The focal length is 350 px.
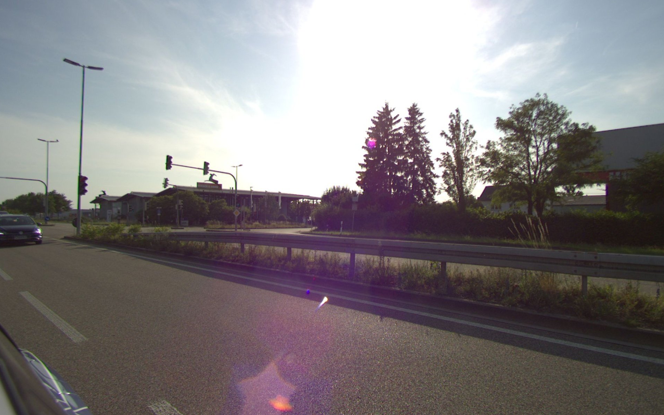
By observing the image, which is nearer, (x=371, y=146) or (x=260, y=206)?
(x=371, y=146)

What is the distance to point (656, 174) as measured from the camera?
2122 cm

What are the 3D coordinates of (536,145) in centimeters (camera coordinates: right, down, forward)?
(1620, -480, 2774)

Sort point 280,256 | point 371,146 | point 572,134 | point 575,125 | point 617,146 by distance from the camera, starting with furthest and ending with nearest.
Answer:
point 371,146
point 617,146
point 575,125
point 572,134
point 280,256

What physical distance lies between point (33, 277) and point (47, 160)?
46339 mm

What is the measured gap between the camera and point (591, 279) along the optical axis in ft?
15.3

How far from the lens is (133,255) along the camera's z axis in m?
12.3

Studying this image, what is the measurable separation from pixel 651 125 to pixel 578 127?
8.28 metres

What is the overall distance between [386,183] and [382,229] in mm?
9894

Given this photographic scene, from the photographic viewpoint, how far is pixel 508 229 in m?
26.6

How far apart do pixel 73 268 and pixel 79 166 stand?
14.8 meters

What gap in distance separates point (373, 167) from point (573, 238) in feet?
80.1

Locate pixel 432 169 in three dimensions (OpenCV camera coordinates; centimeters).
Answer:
(1332, -491, 4598)

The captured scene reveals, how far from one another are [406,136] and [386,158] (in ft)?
14.0

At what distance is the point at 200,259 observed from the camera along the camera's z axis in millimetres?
9965

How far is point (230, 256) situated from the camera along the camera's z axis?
31.4ft

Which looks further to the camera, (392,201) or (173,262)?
(392,201)

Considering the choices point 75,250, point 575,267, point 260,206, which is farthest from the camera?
point 260,206

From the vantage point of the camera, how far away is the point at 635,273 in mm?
4316

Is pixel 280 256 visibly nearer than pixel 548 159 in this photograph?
Yes

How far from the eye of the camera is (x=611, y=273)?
4.45 m

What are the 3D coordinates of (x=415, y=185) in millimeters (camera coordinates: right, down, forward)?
(10214, -2655, 42708)

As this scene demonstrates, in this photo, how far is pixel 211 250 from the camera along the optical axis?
10.7 meters
